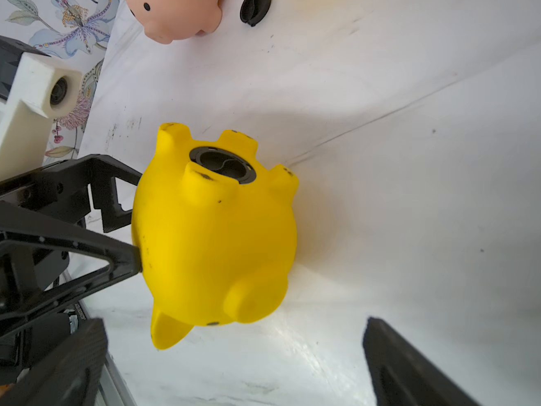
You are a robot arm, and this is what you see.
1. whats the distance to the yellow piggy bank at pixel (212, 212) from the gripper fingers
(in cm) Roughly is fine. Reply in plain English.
From the end effector fingertips to the yellow piggy bank at pixel (212, 212) it is 5 centimeters.
